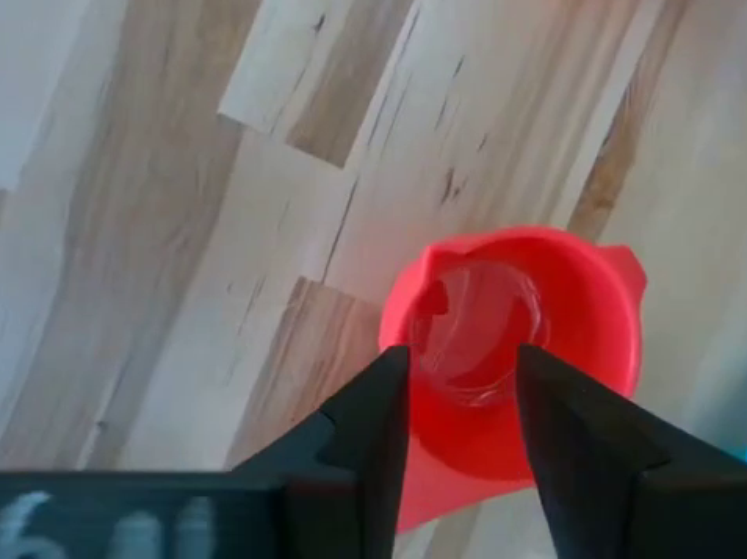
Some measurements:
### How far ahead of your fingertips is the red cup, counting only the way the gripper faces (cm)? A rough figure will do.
Roughly 6 cm ahead of the tips.

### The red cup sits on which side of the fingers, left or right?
That's right.

